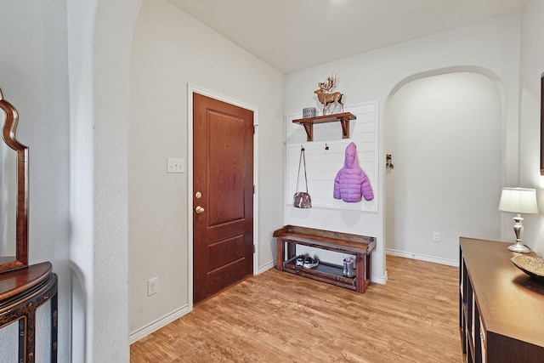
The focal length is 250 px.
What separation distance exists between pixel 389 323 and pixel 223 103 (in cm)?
246

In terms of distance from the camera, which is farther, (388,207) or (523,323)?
(388,207)

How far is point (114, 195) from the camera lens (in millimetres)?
1221

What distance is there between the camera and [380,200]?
2.77 metres

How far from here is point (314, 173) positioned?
3.20 meters

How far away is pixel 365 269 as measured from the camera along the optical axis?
8.70ft

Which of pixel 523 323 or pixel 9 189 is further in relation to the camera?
pixel 9 189

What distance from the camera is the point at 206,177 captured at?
2.39 m

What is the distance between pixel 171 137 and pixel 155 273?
109cm

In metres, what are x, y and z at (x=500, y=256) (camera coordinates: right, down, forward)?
(1.36, 0.45, 1.50)

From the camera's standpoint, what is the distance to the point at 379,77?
276 cm

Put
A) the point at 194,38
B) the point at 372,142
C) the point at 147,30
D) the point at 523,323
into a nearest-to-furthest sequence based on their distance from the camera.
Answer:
the point at 523,323, the point at 147,30, the point at 194,38, the point at 372,142

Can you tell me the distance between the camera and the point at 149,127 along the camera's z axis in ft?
6.26

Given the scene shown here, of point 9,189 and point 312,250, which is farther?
point 312,250

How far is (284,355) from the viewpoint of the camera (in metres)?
1.68

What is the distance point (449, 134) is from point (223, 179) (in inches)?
117

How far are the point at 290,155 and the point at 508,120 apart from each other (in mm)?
2174

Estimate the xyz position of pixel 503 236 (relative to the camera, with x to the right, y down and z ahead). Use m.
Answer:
(2.05, 0.49, 2.22)

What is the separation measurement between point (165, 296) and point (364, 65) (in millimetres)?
3057

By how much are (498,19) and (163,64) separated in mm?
2887

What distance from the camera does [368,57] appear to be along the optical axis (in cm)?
283

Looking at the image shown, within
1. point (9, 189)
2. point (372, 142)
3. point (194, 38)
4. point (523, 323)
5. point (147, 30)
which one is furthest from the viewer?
point (372, 142)

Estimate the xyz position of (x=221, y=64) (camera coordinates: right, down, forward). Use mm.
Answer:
(-501, -1163, 2492)
